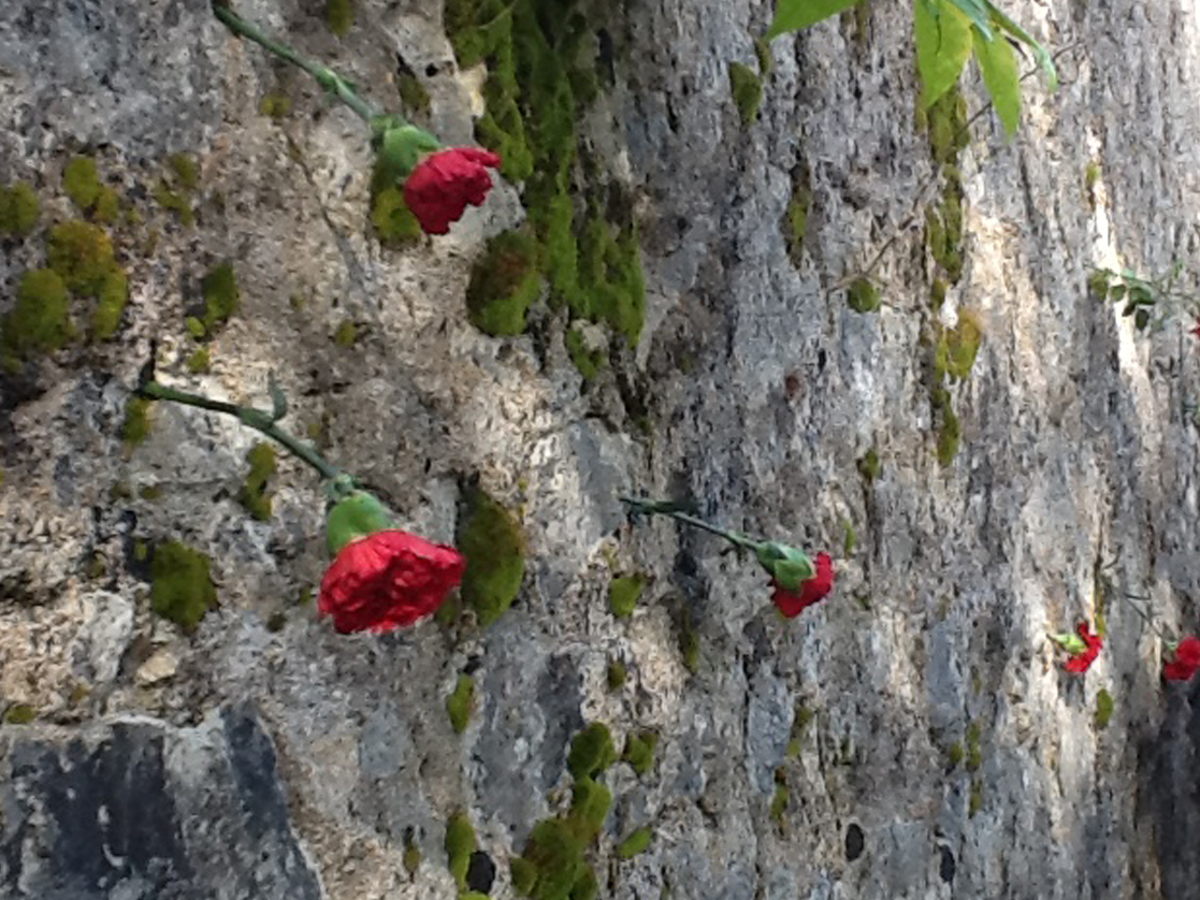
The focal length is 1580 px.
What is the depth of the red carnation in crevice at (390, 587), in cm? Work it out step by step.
Opposite edges: (320, 582), (461, 581)
Physical size ≈ 9.2 cm
Size in pixels = √((461 − 320)² + (582 − 581)²) = 141 px
Depth = focal length × physical size ÷ size in pixels = 1580 × 9.2 ÷ 141 = 103.1 cm
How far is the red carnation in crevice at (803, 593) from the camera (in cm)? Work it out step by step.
Opposite edges: (775, 607), (833, 563)
Physical size ≈ 7.3 cm
Size in pixels = √((833 − 775)² + (607 − 563)²) = 73 px
Depth = focal length × physical size ÷ size in pixels = 1580 × 7.3 ÷ 73 = 158.0 cm
